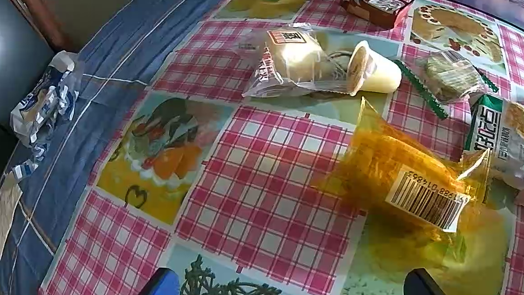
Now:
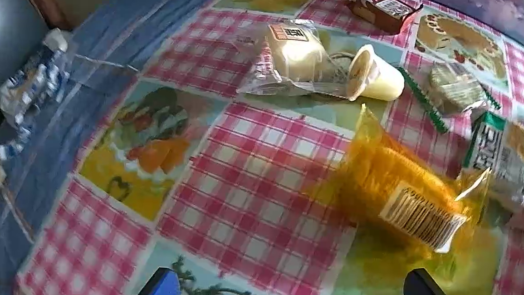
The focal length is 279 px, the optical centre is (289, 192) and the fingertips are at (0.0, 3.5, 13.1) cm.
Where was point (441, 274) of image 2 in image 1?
[451, 256]
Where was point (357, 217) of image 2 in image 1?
[366, 205]
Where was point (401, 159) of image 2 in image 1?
[401, 145]
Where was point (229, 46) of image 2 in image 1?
[231, 54]
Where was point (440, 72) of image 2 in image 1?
[436, 61]
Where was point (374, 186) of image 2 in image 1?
[378, 173]
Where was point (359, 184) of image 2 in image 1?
[363, 173]
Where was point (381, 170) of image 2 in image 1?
[383, 157]
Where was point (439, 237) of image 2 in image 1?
[445, 217]
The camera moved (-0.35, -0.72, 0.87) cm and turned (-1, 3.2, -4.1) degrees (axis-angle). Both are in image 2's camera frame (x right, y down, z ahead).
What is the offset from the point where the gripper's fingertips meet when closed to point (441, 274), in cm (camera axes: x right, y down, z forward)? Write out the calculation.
Same point in image 1: (451, 256)
Lens distortion: too large to triangulate
Depth ≈ 15.8 cm
Right of the camera ≈ 9.9 cm
Down from the camera ≈ 5.4 cm
From the fingertips = (right, down, depth) - fingertips = (9.9, 5.4, 15.8) - (0.0, 3.5, 13.1) = (9.9, 1.9, 2.7) cm
Between the fingers? no
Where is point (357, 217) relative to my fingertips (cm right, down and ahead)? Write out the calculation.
Same point in image 1: (366, 205)
Lens distortion: too large to triangulate
Depth ≈ 17.7 cm
Right of the camera = (x - centre x) · depth / focal length = (357 - 289) · 17.7 / 279 = 4.3 cm
Down from the camera = (y - centre y) · depth / focal length = (217 - 192) · 17.7 / 279 = 1.6 cm
From the fingertips = (right, down, depth) - fingertips = (4.3, 1.6, 17.7) - (0.0, 3.5, 13.1) = (4.3, -1.9, 4.6) cm
Between the fingers? no
